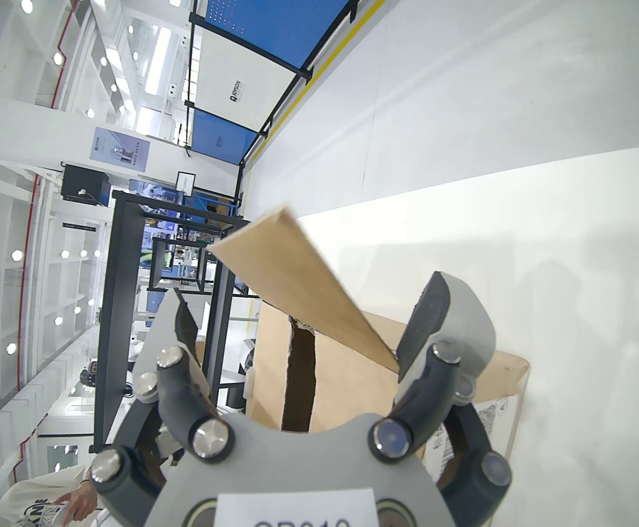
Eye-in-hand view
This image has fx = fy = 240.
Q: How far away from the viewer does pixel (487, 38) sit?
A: 90 cm
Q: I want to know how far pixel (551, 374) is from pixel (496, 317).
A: 6 cm
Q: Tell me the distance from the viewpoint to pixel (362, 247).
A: 45 cm
